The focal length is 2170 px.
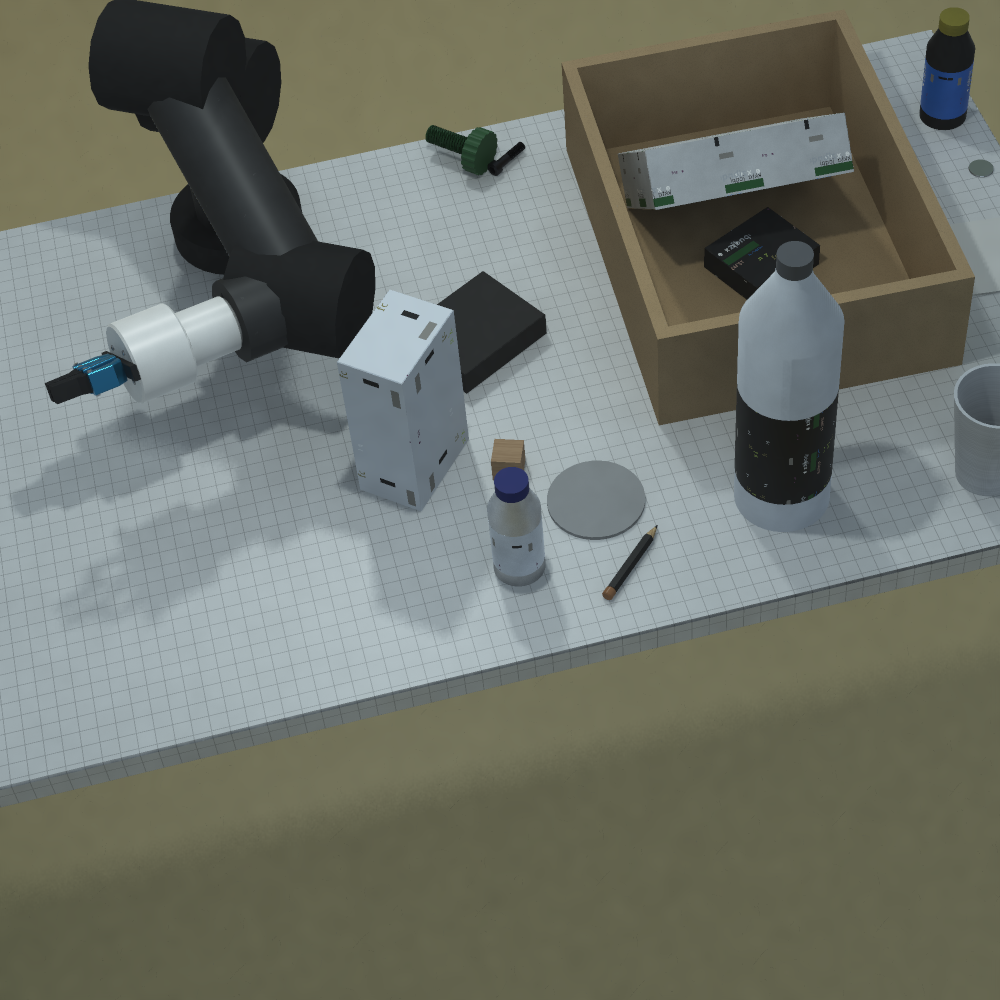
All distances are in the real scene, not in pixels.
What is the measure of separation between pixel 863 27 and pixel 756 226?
61.82 inches

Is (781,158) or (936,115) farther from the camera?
(936,115)

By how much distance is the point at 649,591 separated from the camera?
1941 millimetres

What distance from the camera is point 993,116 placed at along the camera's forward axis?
3.46 metres

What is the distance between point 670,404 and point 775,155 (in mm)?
267

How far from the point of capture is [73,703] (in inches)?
75.05

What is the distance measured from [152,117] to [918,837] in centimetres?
131.0

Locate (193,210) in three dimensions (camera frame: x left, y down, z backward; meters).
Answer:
(0.317, -0.299, -2.240)

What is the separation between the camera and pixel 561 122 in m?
2.34

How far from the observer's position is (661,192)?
208.0cm

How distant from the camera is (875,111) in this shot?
2.16m

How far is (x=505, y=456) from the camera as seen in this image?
2015 mm

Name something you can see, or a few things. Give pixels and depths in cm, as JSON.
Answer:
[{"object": "box", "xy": [491, 327], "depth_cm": 211.8}, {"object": "bolt", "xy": [505, 159], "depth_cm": 229.2}]

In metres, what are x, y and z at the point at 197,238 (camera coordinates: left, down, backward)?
(0.309, -0.267, -2.214)

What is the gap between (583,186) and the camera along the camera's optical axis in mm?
2240

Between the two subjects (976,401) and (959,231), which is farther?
(959,231)

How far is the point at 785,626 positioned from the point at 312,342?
3.600 ft

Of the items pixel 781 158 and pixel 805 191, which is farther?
pixel 805 191
